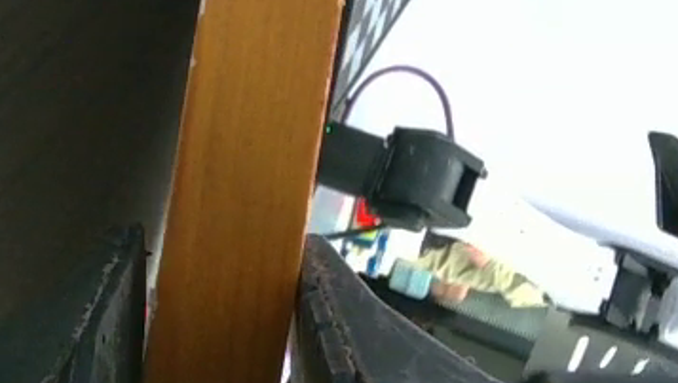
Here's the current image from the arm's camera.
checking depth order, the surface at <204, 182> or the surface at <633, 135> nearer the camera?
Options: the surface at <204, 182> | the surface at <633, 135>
the surface at <204, 182>
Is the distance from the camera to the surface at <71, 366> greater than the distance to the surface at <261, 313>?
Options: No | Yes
No
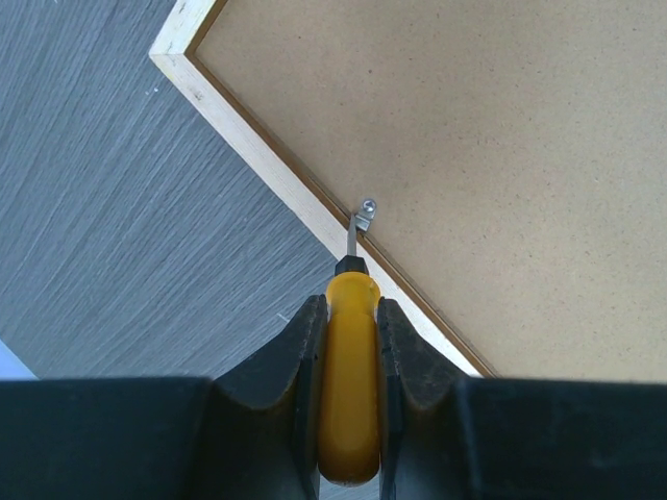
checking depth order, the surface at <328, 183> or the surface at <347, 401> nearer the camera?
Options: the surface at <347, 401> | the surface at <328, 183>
the surface at <347, 401>
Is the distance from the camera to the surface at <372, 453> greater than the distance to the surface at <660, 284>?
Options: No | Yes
No
